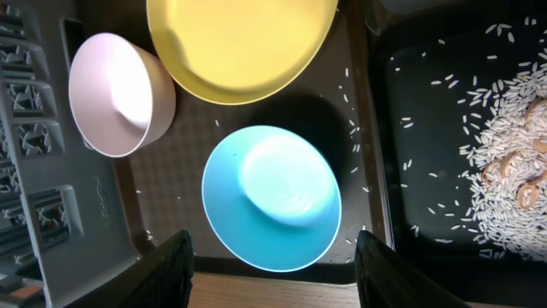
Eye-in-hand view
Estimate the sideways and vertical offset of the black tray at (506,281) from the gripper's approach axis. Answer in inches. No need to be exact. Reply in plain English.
In the gripper's own frame, pointing the fingers straight at the black tray at (506,281) calls for a shift of 7 inches to the right and 4 inches down.
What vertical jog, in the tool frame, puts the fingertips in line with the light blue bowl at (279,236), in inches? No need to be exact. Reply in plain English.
The up/down offset of the light blue bowl at (279,236) from the tool axis, in the gripper frame, is 4 inches down.
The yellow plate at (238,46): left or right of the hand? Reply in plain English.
The lateral correction needed for the yellow plate at (238,46) is to the left.
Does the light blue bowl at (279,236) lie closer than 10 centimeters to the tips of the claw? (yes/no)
no
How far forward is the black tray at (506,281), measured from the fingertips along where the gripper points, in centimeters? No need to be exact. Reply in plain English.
Along where the gripper points, the separation between its tips and the black tray at (506,281) is 7 centimeters.
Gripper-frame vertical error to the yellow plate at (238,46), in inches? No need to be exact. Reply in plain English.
The up/down offset of the yellow plate at (238,46) from the tool axis, in the gripper's own frame, is 2 inches up.
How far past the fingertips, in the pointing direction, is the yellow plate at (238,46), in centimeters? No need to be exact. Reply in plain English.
The axial distance from the jaws to the yellow plate at (238,46) is 20 centimeters.
